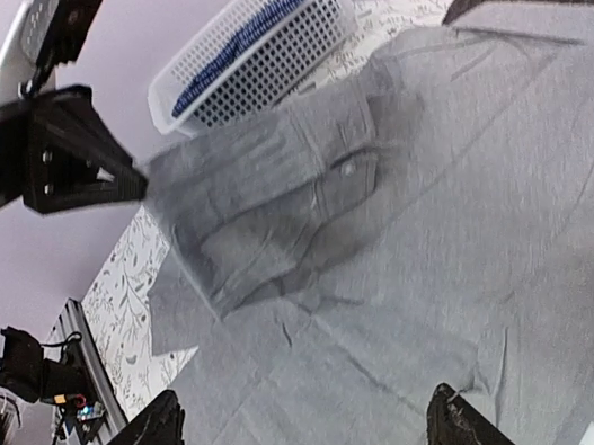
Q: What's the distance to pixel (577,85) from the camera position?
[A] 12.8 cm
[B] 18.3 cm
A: B
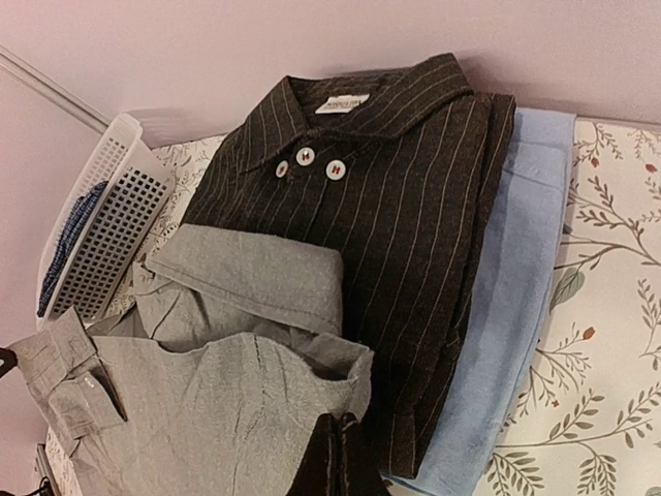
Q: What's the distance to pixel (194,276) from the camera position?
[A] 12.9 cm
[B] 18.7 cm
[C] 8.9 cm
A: B
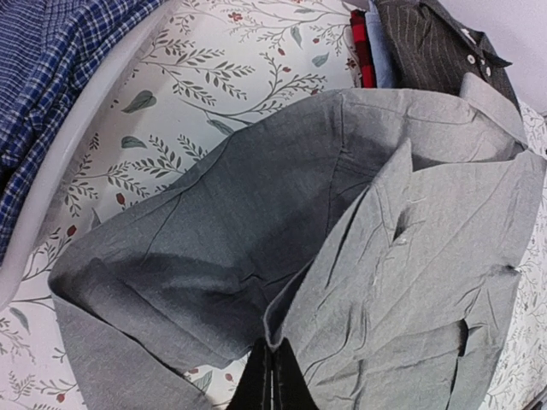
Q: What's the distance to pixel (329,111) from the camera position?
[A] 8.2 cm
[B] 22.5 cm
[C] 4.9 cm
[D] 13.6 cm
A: B
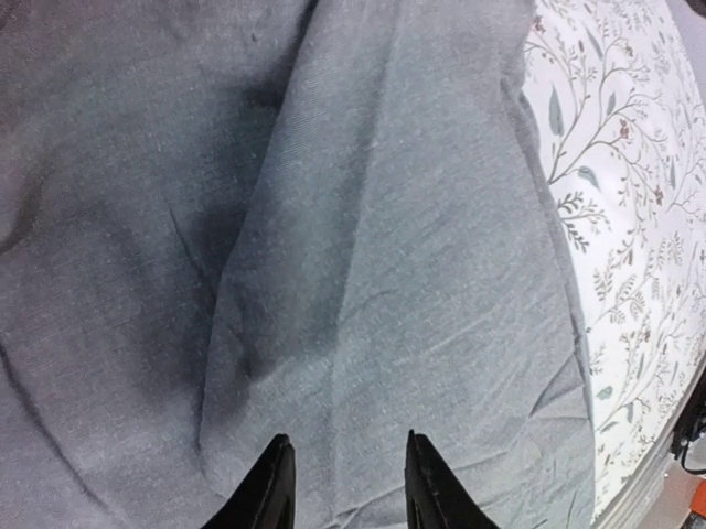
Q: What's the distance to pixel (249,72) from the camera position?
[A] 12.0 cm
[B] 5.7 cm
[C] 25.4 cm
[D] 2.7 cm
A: A
